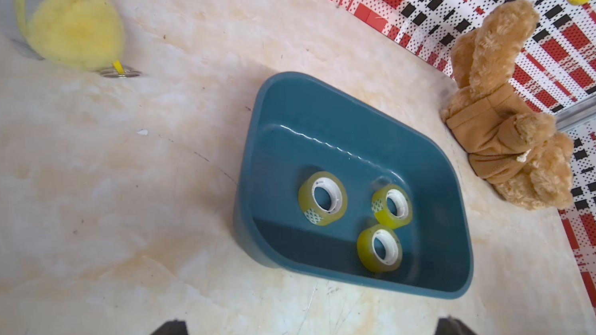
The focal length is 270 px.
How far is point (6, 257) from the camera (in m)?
0.16
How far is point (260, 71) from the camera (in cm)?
30.8
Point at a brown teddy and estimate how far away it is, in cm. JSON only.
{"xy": [520, 153], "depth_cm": 40.8}
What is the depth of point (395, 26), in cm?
53.1
